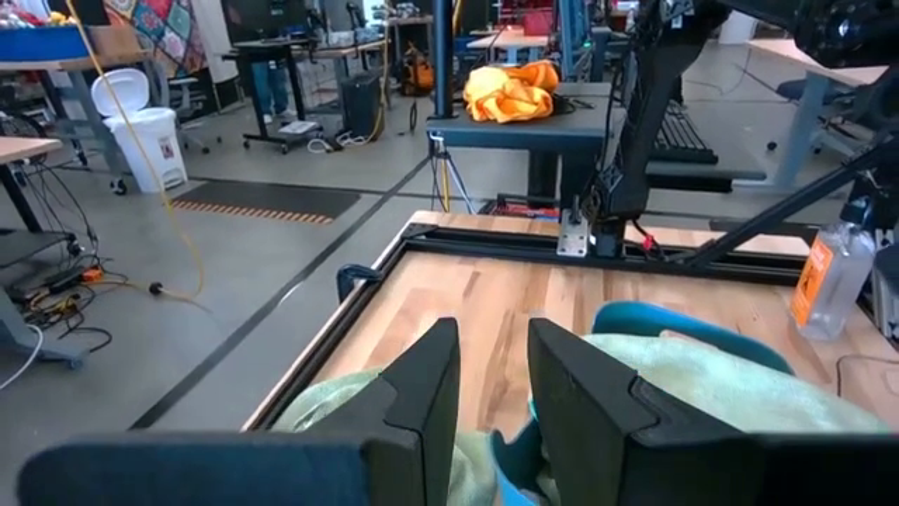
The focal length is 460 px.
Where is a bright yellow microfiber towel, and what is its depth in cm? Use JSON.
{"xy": [507, 96], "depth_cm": 110.9}
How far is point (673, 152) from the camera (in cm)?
106.3
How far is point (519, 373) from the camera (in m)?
0.585
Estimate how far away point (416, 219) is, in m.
0.977
